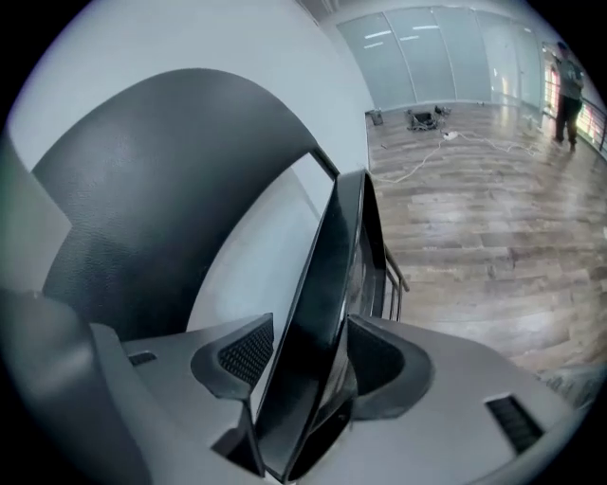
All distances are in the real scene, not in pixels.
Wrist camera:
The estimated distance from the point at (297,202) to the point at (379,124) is 2808 mm.
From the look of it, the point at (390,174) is 1116 mm from the camera.
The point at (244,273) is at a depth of 179 mm.
